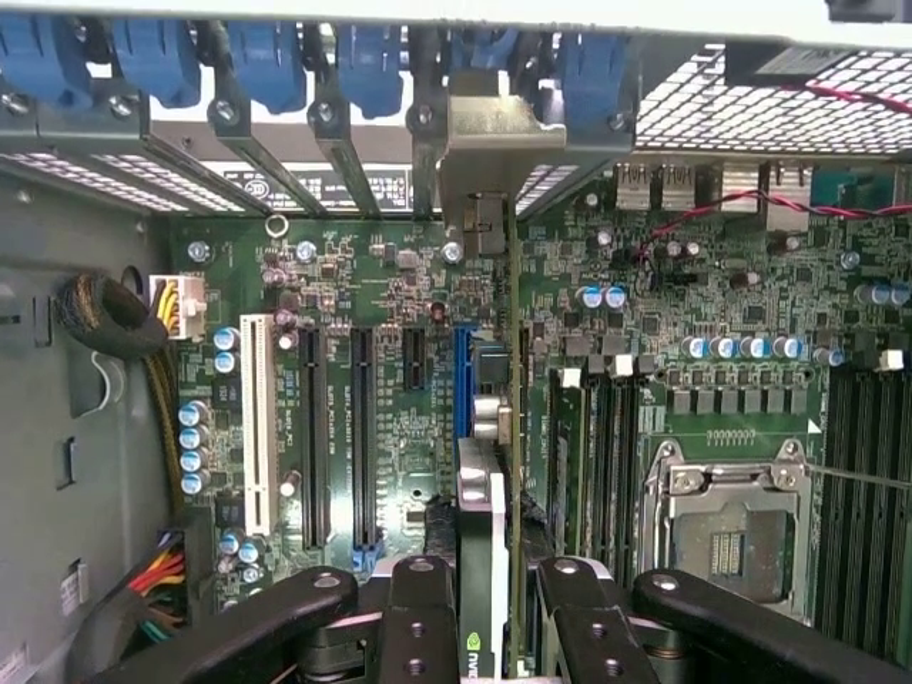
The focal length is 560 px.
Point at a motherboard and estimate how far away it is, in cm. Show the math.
Location: (686, 352)
Edges: (180, 379), (888, 426)
Size in pixels = sqrt((888 - 180)**2 + (426 - 379)**2) = 710 px
Physical size ~ 30.1 cm
Depth = focal length * physical size / size in pixels = 560 * 30.1 / 710 = 23.7 cm
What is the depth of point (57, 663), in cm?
16.0
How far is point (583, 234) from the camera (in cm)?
23.0
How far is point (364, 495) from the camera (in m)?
0.232
